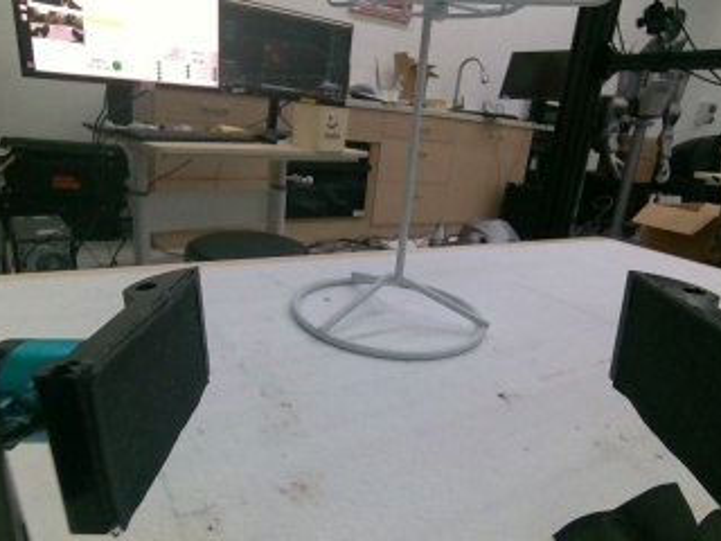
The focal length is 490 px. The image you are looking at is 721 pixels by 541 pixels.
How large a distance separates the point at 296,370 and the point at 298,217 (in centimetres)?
266.9

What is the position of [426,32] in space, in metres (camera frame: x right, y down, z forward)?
(0.042, -0.151, 0.309)

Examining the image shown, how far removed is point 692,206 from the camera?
2.165 m

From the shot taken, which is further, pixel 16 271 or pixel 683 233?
pixel 683 233

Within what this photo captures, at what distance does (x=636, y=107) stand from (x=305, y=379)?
3.690 m

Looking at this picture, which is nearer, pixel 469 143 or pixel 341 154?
pixel 341 154

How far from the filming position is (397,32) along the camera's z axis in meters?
3.063

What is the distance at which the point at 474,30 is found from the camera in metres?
3.237

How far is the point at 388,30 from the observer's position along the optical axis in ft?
9.958

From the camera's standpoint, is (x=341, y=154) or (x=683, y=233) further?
(x=683, y=233)

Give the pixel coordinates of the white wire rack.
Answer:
(390, 316)

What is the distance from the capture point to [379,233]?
3216mm

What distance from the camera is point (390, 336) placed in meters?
0.319

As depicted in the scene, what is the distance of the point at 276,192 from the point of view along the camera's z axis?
212.5cm

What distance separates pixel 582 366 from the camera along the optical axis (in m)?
0.307

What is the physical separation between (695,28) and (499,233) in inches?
103.25

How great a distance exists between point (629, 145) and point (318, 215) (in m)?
2.193

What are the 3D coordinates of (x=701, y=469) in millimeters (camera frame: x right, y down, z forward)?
(53, 31, 75)
